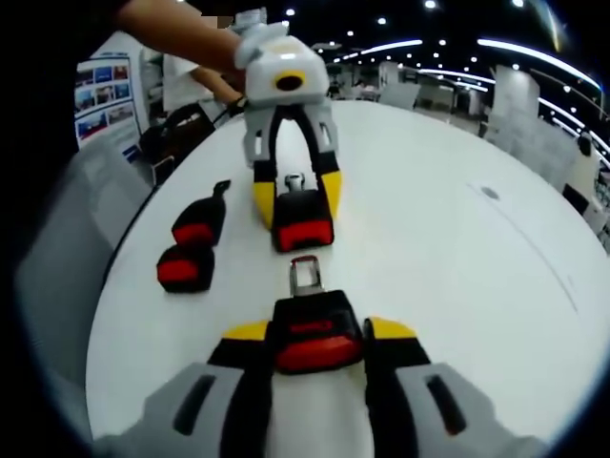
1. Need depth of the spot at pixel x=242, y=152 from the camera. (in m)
~0.426 m
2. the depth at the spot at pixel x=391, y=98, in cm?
~122.1 cm
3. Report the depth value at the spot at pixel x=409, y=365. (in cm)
~5.7 cm
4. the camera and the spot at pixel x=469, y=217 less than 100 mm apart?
no
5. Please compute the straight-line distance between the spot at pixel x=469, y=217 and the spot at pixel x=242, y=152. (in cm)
~46.3 cm
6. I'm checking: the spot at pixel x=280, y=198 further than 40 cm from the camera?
no
